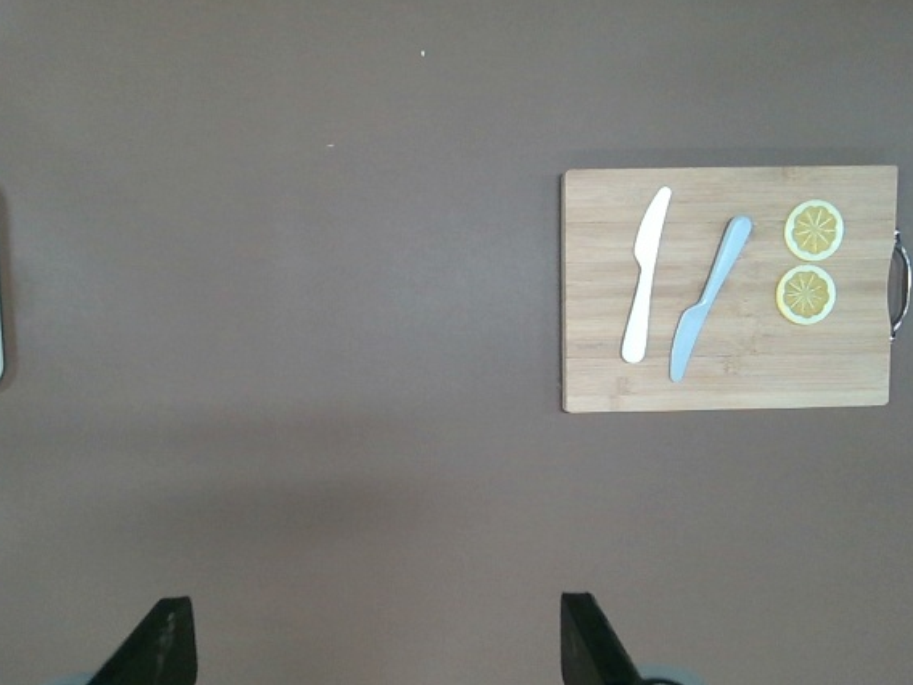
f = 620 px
> the wooden cutting board near (756, 359) how wide
32.6 centimeters
> Guess how far the wooden cutting board near (756, 359) is from the lens.
62.0 centimeters
